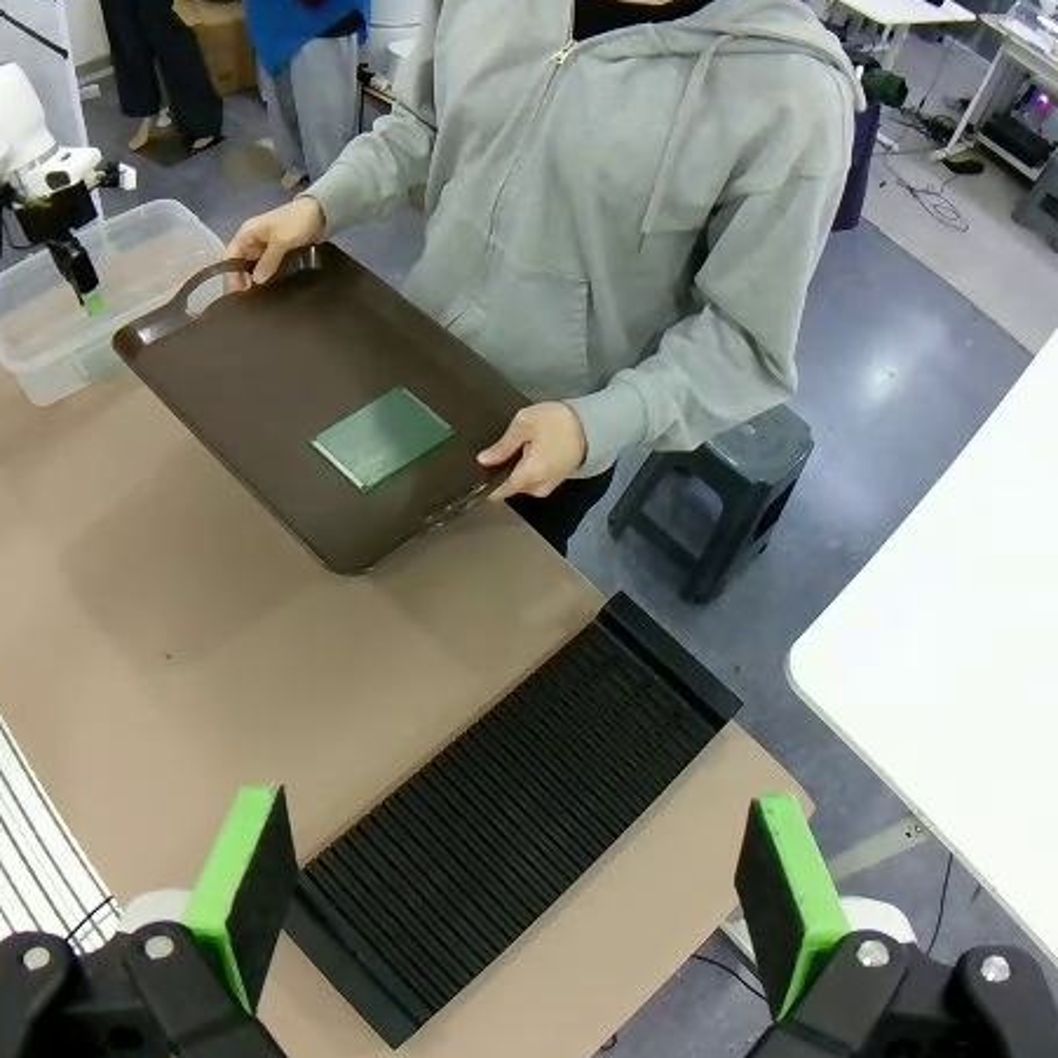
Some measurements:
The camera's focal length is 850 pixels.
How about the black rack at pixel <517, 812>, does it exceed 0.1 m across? yes
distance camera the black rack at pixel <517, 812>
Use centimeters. Roughly 77.7 cm.
